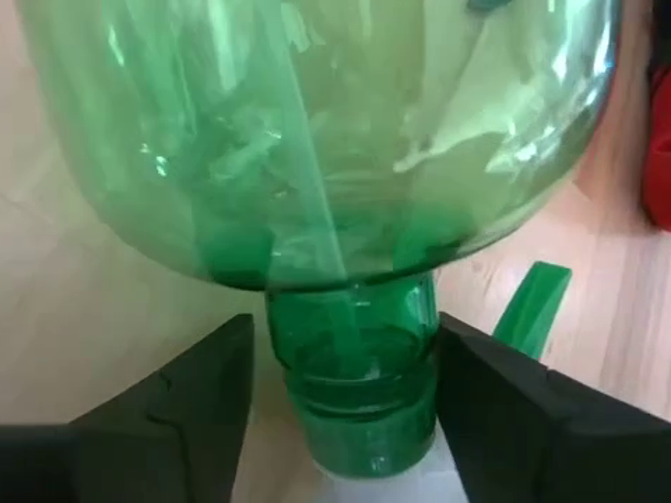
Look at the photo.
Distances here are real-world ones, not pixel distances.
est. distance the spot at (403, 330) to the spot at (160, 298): 5.7 centimeters.
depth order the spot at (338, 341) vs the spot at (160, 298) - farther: The spot at (160, 298).
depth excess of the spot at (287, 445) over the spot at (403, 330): 3.2 centimeters.
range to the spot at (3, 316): 8.5 centimeters.
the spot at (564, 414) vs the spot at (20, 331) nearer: The spot at (564, 414).
